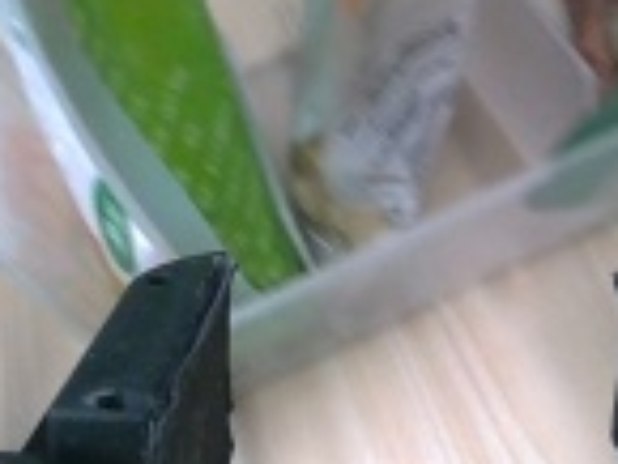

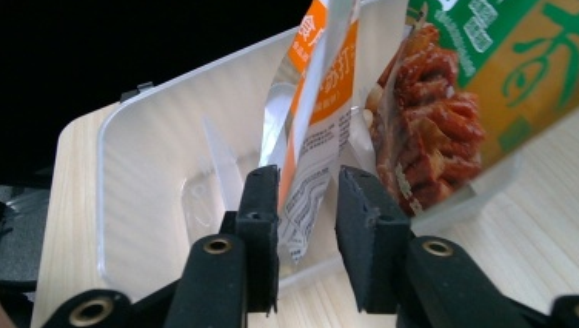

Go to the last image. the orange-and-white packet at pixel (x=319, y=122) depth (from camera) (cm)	17.4
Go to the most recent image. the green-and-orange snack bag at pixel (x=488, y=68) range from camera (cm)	14.7
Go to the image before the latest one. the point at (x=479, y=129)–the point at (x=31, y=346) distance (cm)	16.3
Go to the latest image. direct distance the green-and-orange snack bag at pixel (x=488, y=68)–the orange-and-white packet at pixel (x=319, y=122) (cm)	7.7
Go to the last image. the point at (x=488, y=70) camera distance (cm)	14.7
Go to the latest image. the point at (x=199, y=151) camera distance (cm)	27.7
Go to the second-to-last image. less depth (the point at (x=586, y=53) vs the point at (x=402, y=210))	point at (x=402, y=210)
